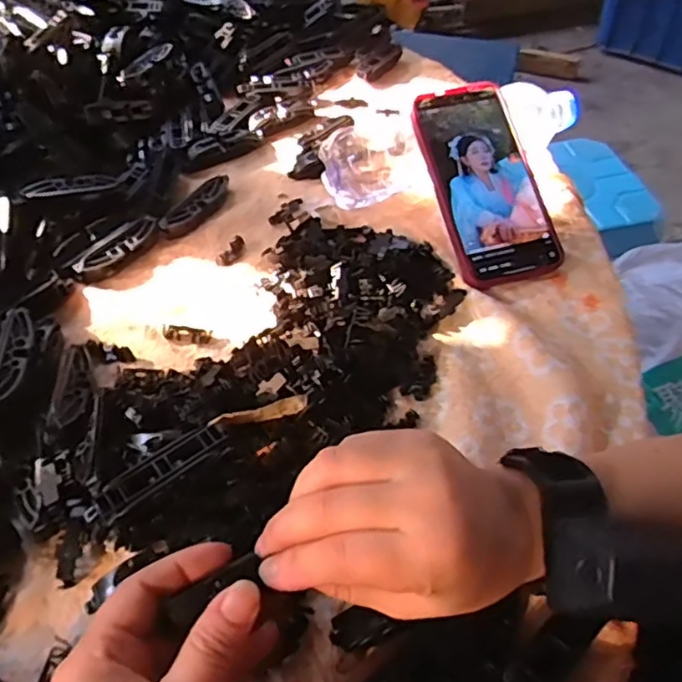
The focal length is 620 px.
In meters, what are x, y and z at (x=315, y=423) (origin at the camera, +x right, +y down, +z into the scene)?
(-0.015, 0.049, 0.371)

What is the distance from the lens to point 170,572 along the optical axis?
0.849 feet

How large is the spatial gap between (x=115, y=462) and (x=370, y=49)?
53.5cm

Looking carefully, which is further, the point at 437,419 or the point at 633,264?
the point at 633,264

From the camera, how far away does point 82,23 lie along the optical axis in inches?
22.81

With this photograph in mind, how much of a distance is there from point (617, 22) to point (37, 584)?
109.33 inches

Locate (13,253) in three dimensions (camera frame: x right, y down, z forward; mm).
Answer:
(-234, -63, 444)

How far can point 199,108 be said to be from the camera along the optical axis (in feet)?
1.953

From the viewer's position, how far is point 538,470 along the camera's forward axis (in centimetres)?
28.3

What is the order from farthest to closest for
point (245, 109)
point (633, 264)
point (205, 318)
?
point (633, 264) → point (245, 109) → point (205, 318)

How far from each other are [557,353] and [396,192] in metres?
0.199

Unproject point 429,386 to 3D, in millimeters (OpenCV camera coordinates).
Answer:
(56, 29, 395)

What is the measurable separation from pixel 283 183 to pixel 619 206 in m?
0.745

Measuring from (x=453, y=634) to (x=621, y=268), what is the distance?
0.779 meters

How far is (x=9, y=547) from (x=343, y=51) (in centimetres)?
57.1

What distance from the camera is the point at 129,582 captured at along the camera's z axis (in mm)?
252

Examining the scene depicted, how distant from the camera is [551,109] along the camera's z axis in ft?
1.789

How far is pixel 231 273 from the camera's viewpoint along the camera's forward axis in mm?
468

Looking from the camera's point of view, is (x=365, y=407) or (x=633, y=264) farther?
(x=633, y=264)

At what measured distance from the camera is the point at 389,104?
0.616m

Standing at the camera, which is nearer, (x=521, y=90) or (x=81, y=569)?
(x=81, y=569)

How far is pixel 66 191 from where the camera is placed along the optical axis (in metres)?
0.479

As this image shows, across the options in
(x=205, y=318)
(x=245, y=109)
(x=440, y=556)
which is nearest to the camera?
(x=440, y=556)
